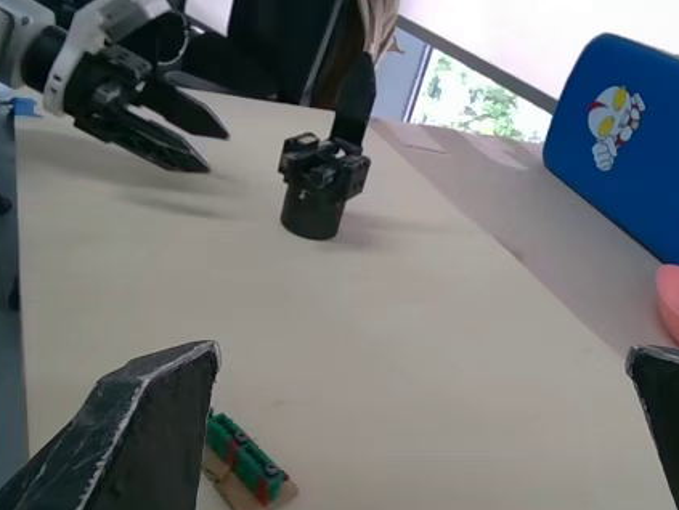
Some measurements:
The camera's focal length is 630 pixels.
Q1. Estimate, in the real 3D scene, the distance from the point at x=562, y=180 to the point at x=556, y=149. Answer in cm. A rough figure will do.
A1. 4

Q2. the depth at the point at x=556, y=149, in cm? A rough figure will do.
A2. 82

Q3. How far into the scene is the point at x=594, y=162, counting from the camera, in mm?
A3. 752

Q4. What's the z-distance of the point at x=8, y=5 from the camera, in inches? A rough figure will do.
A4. 19

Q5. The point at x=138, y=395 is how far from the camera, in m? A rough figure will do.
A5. 0.07

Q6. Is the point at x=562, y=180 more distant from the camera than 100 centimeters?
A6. Nope

